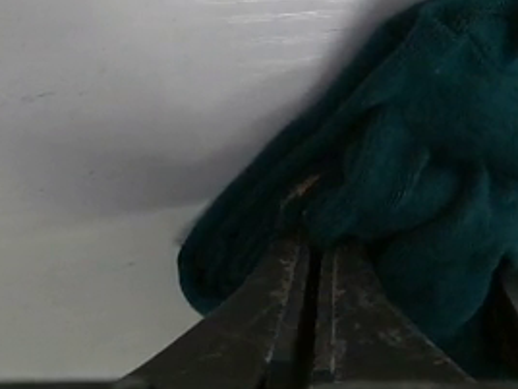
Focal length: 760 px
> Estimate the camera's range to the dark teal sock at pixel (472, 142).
15 cm.
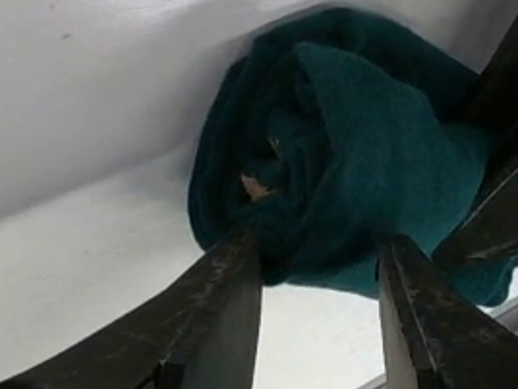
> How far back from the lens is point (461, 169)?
Its depth is about 16 cm.
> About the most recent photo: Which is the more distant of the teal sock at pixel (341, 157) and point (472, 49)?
Point (472, 49), by depth.
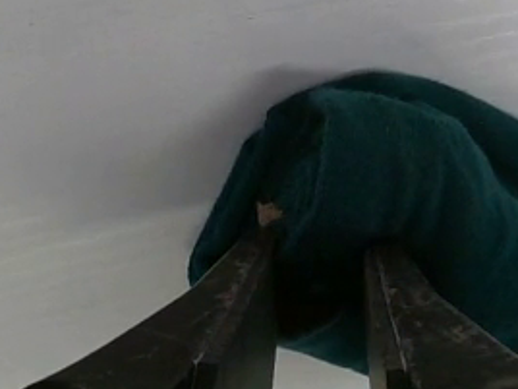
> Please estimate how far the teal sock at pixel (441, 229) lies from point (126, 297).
About 7 cm.
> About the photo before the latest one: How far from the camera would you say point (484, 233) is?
Somewhere near 18 cm.
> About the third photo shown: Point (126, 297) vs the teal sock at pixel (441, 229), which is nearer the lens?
Should be the teal sock at pixel (441, 229).
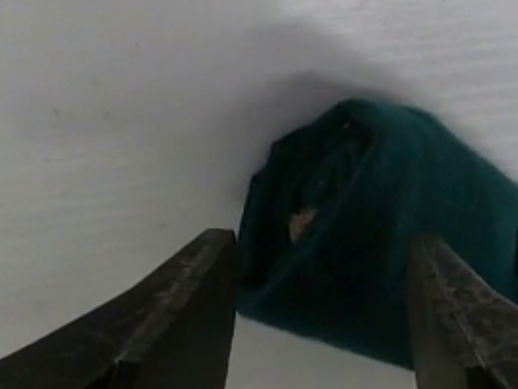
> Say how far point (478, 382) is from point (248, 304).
Around 11 cm, point to point.
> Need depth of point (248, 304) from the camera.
I'd say 18 cm.
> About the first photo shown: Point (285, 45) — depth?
13 cm, roughly.
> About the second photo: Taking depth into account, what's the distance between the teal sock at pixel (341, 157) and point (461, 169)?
~4 cm
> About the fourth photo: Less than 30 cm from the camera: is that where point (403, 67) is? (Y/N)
Y.
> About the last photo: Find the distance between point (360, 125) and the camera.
The depth is 17 cm.
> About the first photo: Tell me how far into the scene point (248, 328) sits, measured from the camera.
The camera is 10 cm from point (248, 328).
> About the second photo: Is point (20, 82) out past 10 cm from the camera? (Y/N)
Y.
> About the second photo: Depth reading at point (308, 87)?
It's about 16 cm away.
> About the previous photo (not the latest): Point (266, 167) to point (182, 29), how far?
My estimate is 3 cm.
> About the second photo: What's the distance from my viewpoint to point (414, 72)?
Somewhere near 19 cm.
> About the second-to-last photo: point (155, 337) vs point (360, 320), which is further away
That would be point (360, 320).
